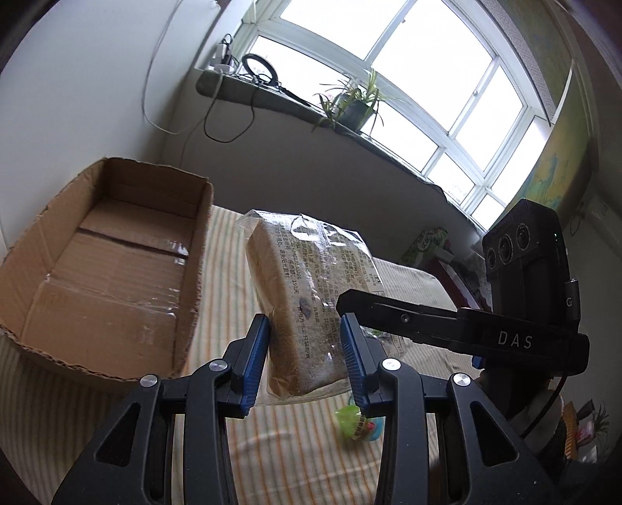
[request] Looking at this photo, what's the depth of point x=165, y=367? Tell me briefly.
[reply] The camera sees point x=165, y=367 at a depth of 153 mm.
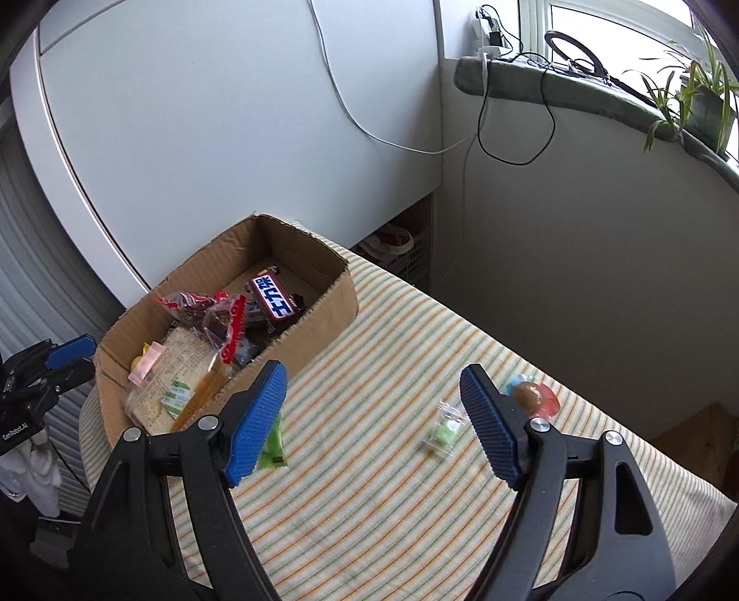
[request] Looking at this photo, what's the depth of point x=351, y=228? Tell me briefly.
[reply] The camera sees point x=351, y=228 at a depth of 512 mm.
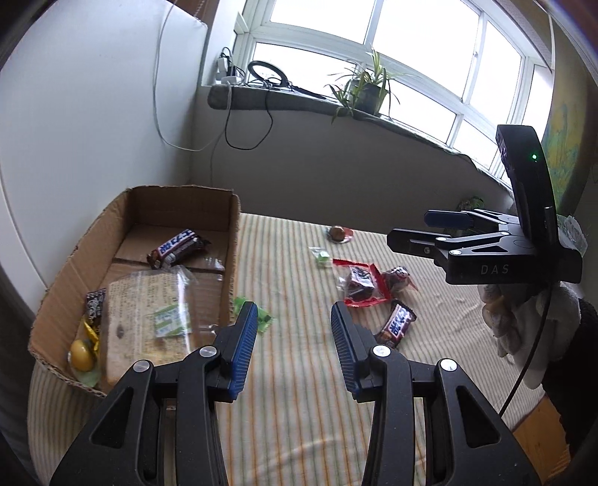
[request] Looking at this photo, what's the depth of point x=327, y=273? Tell me briefly.
[reply] The camera sees point x=327, y=273 at a depth of 300 mm.
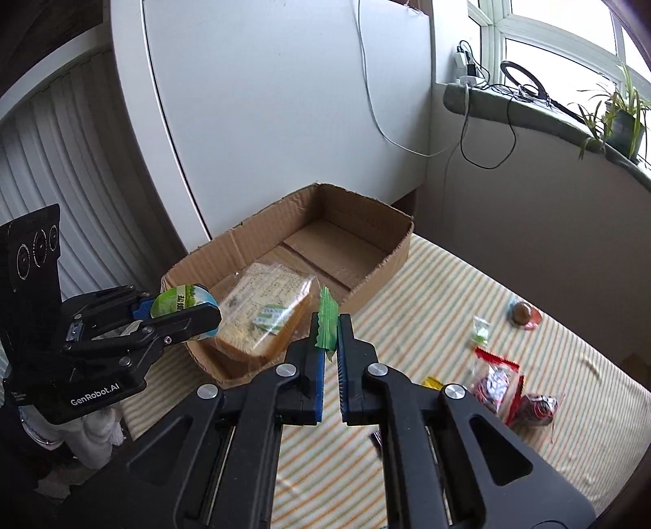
[request] Looking at this photo, what's the depth of point x=338, y=161? Tell me briefly.
[reply] The camera sees point x=338, y=161 at a depth of 439 mm.
